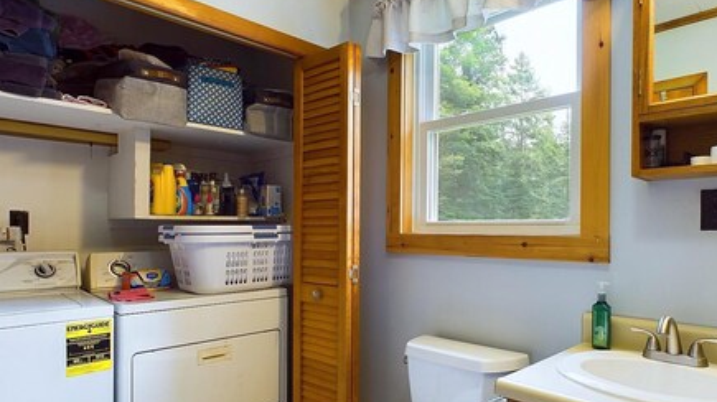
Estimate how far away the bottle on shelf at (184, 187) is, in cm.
231.4
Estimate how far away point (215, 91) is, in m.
2.174
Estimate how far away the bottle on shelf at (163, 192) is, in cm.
224.6
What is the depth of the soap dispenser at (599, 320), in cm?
140.1
